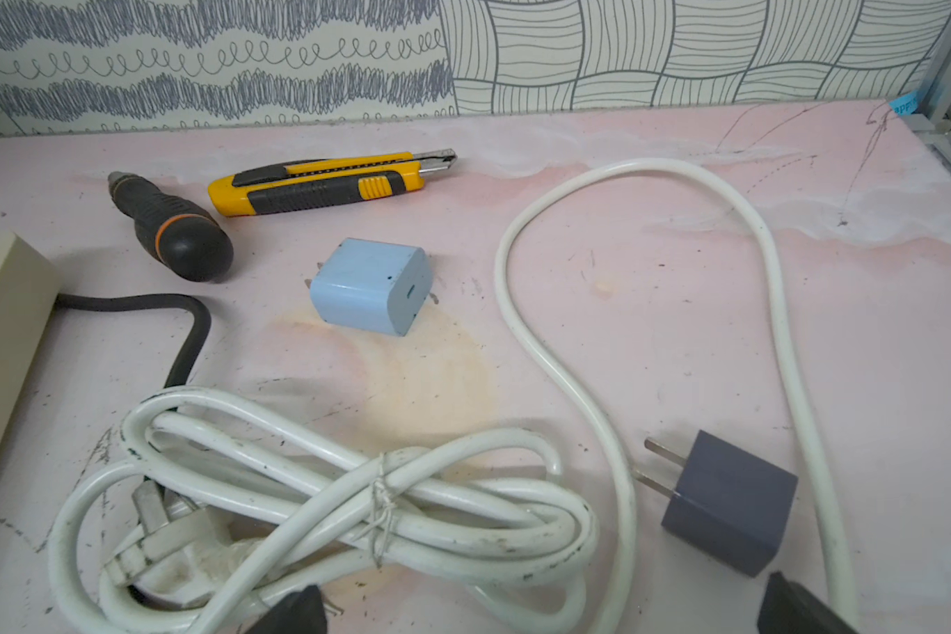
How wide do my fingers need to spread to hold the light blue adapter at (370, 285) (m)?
The light blue adapter at (370, 285) measures 0.054 m across.
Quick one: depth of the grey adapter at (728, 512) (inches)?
The grey adapter at (728, 512) is at a depth of 5.8 in.
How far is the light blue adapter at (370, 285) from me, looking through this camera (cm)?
The light blue adapter at (370, 285) appears at a camera distance of 22.1 cm.
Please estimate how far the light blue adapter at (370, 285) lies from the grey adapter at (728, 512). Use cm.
Measured point to point, the light blue adapter at (370, 285) and the grey adapter at (728, 512) are 17.4 cm apart.
